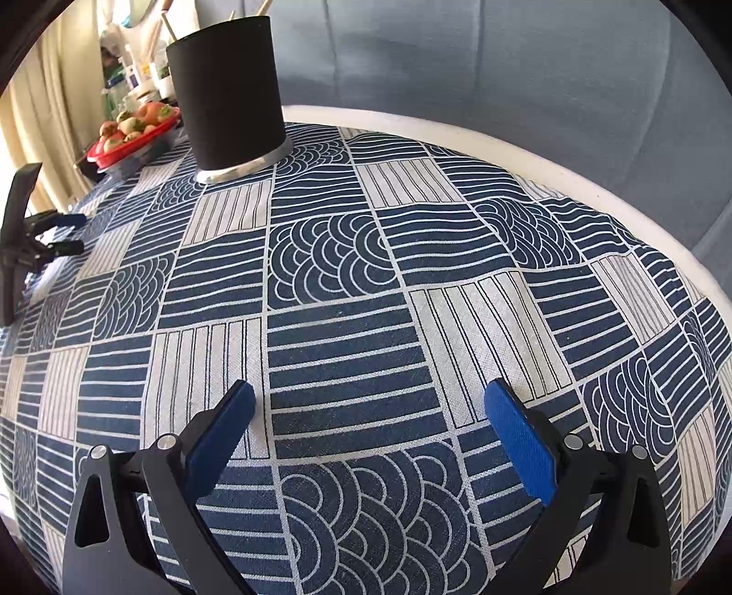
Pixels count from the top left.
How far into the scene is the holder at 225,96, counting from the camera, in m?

0.172m

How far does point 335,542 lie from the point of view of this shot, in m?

0.076m

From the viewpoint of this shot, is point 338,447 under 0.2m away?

Yes

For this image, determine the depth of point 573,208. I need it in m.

0.191m

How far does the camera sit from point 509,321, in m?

0.132m

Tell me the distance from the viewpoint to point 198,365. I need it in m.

0.121m

